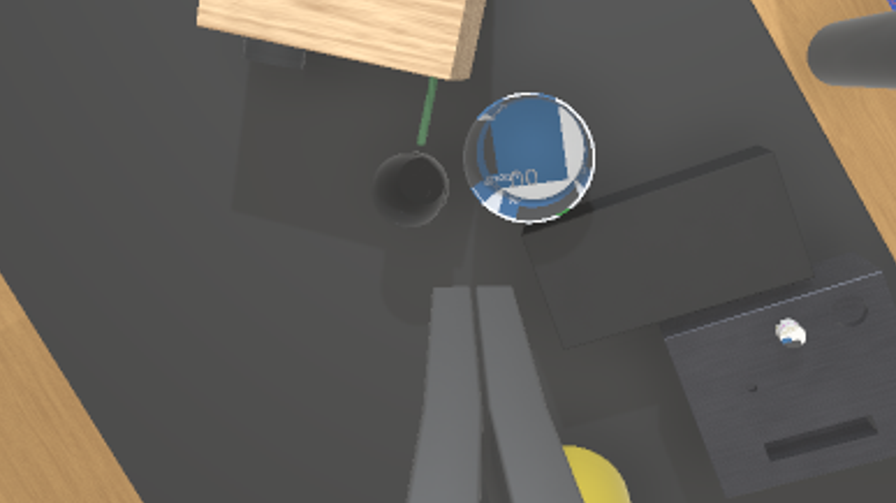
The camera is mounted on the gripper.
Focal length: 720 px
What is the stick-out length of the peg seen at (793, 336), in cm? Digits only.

1

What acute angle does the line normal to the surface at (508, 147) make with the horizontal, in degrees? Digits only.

90

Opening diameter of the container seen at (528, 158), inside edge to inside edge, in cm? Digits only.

7

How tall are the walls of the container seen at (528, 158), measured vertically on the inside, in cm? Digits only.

5

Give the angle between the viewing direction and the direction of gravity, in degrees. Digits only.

17

